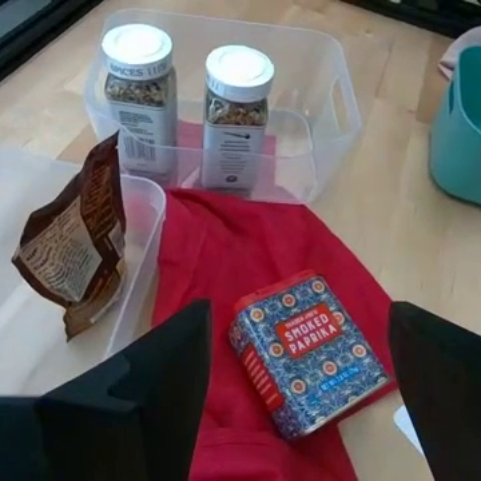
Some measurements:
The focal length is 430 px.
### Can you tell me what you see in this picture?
A smoked paprika tin lies on a red cloth on a wooden table, with two white-capped spice jars in a clear bin behind it, a brown packet in another bin on the left, and dark gripper fingers in the foreground.

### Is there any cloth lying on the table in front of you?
Yes, there is.

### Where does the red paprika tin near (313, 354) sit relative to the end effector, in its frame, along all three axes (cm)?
2.5 cm right, 8.5 cm down, 11.1 cm forward

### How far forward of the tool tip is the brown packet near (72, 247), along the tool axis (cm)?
11.8 cm

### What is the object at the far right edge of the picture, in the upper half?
It is part of a teal container.

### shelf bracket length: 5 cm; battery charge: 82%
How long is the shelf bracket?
5 cm

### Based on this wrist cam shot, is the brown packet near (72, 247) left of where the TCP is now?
Yes

